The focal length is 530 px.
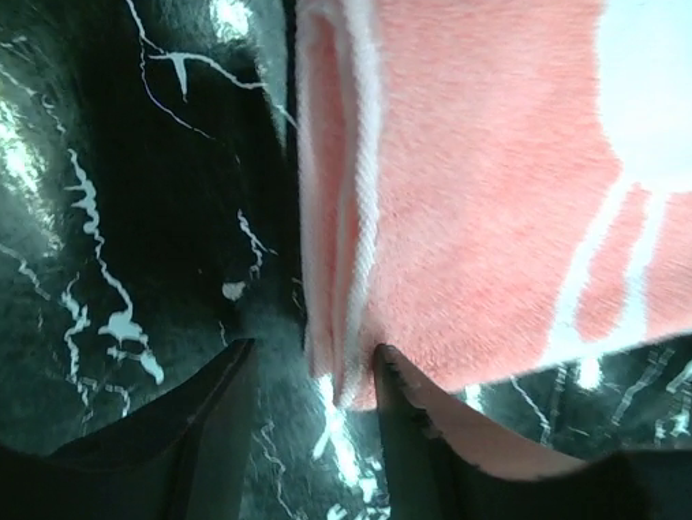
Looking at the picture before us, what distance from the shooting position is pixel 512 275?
0.150 meters

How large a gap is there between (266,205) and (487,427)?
0.261 feet

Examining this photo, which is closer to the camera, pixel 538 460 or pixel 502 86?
pixel 538 460

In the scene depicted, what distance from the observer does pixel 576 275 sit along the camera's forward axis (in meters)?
0.159

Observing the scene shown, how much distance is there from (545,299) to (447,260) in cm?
4.0

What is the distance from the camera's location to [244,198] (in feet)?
0.445

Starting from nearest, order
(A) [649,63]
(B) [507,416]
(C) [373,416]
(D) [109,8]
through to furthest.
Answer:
1. (D) [109,8]
2. (A) [649,63]
3. (C) [373,416]
4. (B) [507,416]

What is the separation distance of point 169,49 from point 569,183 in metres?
0.103

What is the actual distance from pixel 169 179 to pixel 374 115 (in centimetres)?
5.2

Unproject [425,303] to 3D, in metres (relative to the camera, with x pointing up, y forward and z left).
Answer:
(-0.012, 0.143, -0.021)

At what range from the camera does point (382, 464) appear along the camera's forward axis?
0.204 m

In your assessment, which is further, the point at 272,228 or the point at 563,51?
the point at 272,228

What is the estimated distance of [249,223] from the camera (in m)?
0.139

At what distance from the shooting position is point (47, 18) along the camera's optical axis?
0.343ft

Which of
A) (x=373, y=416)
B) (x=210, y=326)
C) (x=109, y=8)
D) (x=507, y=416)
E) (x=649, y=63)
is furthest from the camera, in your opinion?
(x=507, y=416)

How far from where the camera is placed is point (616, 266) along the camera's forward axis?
6.44 inches

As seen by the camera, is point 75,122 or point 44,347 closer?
point 75,122

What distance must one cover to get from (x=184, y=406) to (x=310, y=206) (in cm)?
5.9

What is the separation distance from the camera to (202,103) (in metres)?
0.122

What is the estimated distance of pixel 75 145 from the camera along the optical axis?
116 mm

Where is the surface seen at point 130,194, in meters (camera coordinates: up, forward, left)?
(0.016, 0.125, 0.051)

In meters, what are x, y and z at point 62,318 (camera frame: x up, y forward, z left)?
(-0.015, 0.133, 0.073)

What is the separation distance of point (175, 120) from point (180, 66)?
0.039ft
